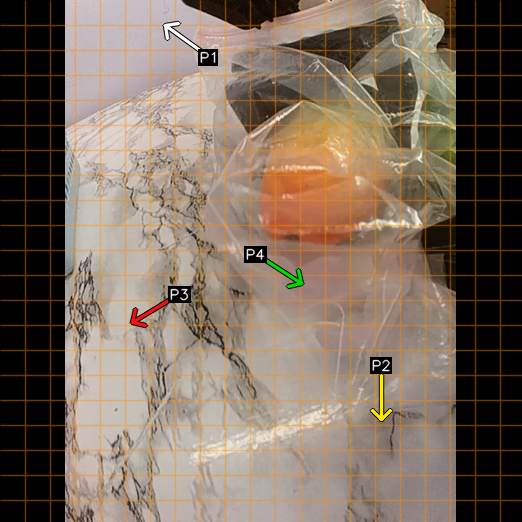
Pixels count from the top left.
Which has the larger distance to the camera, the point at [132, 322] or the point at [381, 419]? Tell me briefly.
The point at [132, 322], I'd say.
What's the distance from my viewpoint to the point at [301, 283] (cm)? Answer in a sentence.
I'd estimate 11.5 centimeters.
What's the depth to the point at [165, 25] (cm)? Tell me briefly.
Around 45.3 centimeters.
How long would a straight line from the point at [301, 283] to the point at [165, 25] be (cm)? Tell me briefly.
68.8 centimeters or so.
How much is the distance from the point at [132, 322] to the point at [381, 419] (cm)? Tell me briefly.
About 11.6 centimeters, straight-line.
